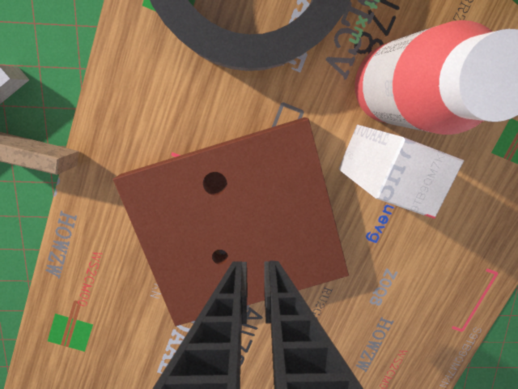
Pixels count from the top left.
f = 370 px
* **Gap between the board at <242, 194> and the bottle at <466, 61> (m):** 0.032
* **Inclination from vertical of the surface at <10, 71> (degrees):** 1
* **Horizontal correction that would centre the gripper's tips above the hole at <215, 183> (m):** 0.035
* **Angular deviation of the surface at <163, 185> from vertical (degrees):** 90
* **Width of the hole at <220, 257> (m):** 0.010
